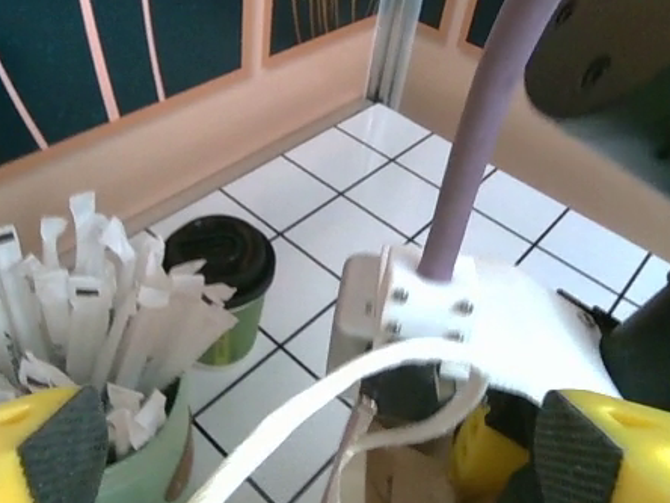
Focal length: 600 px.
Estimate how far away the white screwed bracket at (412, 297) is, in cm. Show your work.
Actual span ≈ 2.2 cm
Edges: (378, 295), (473, 302)
Span in the image = √((473 − 378)² + (302 − 295)²) = 95 px
Depth = focal length × actual span / span in the image = 600 × 2.2 / 95 = 13.9 cm
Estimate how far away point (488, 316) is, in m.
0.150
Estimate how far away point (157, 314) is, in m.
0.292
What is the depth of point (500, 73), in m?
0.099
